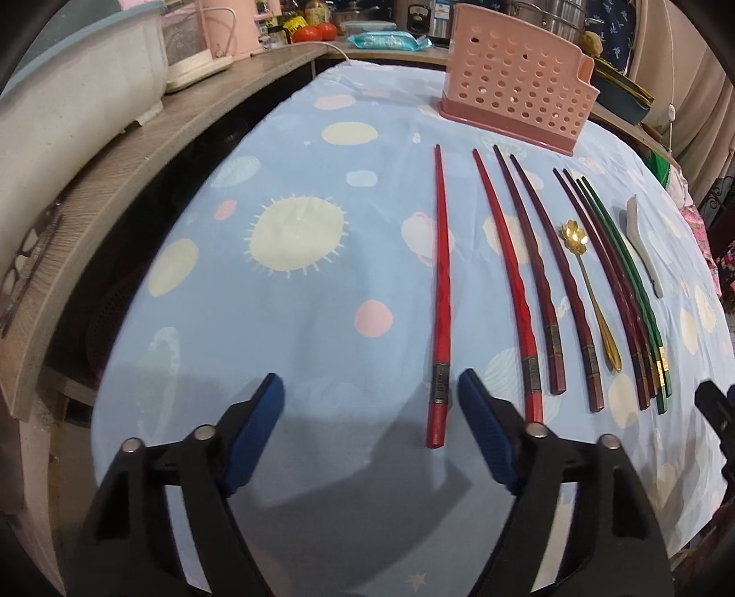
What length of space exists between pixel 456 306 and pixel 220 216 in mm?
173

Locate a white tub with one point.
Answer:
(69, 106)

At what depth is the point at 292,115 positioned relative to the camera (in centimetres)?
26.4

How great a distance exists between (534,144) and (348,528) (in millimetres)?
381

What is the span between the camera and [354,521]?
3.64 inches

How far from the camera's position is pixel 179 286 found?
0.498ft

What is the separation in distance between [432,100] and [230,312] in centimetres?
33.8

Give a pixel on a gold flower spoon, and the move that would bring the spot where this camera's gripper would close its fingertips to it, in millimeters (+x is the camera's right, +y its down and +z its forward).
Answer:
[593,294], offset (157, -37, 21)

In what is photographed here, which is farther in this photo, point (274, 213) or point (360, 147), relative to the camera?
point (360, 147)

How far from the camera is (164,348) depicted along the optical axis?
0.430 ft

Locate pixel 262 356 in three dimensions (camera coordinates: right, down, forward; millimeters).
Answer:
(-52, 29, 131)

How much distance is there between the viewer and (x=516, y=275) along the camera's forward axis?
15.3 centimetres

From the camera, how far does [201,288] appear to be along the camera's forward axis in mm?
151

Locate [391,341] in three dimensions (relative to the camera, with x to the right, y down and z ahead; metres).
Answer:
(0.011, 0.021, 0.136)

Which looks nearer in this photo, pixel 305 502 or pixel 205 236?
pixel 305 502

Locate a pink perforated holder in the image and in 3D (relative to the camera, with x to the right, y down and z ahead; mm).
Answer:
[515,83], at (156, -229, 205)

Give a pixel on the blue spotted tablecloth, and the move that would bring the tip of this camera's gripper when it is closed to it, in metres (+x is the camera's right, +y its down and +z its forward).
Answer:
(299,322), offset (-0.035, -0.023, 0.010)

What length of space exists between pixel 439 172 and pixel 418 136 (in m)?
0.06

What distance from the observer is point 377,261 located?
0.16 meters

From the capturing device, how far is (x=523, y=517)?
39 millimetres

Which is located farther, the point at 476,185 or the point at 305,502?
the point at 476,185

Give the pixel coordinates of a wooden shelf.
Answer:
(115, 184)
